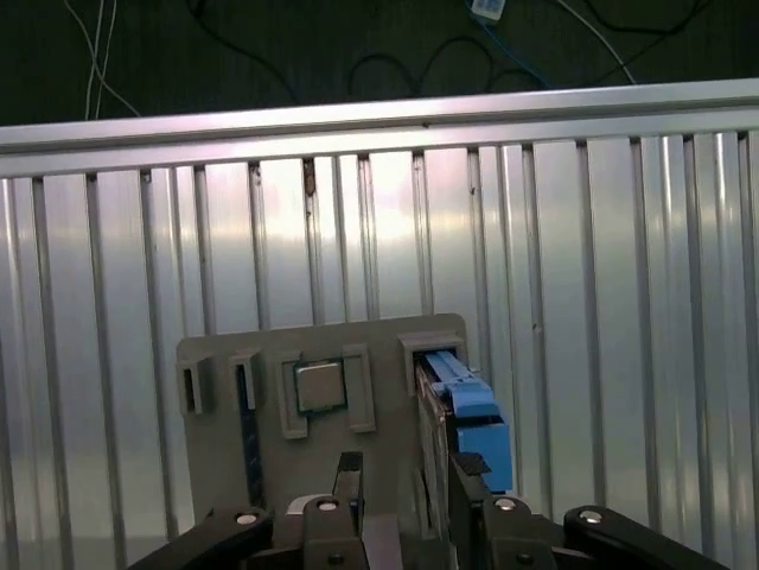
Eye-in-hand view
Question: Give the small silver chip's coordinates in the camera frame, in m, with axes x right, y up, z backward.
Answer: (-0.042, -0.064, -0.325)

